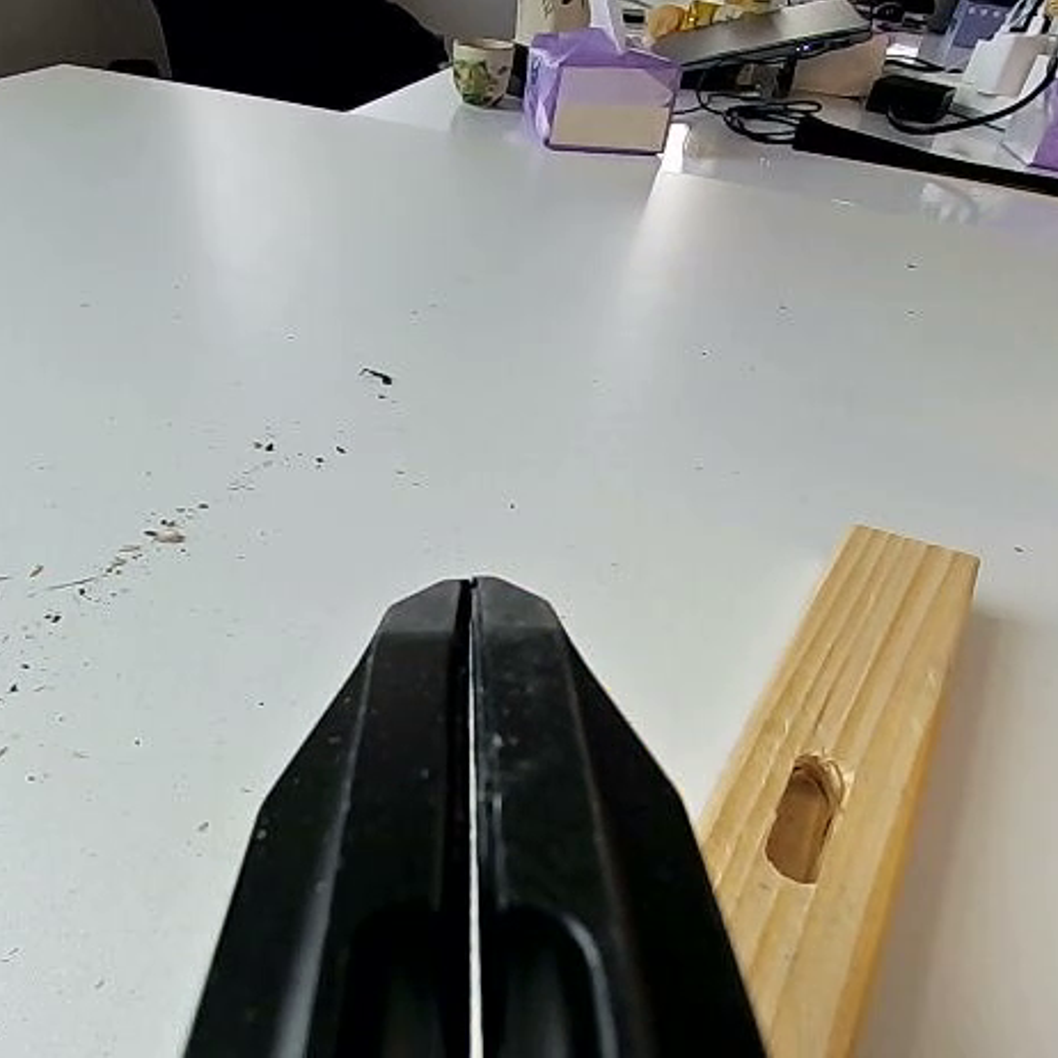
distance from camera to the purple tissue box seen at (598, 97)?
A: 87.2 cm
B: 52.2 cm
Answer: B: 52.2 cm
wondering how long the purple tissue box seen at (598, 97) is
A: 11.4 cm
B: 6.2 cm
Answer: A: 11.4 cm
